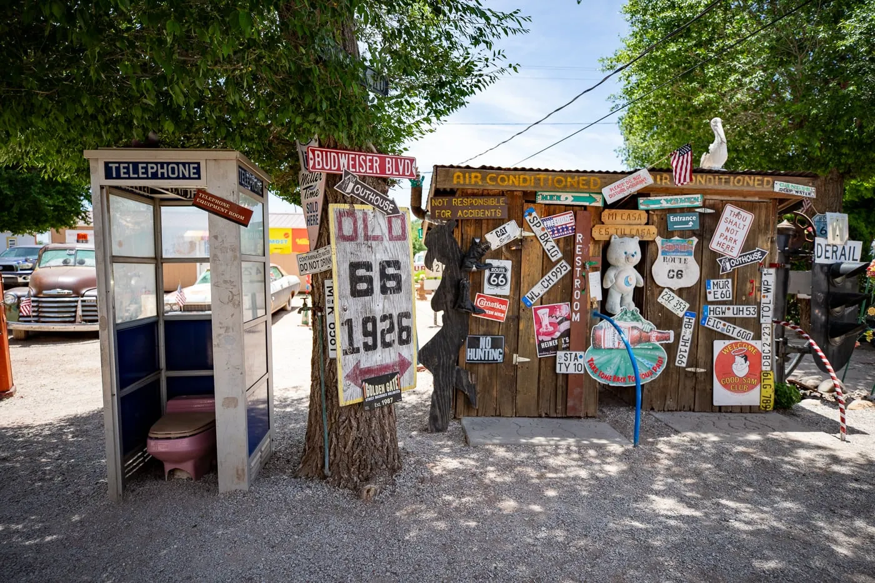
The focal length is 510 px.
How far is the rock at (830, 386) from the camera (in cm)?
681.6
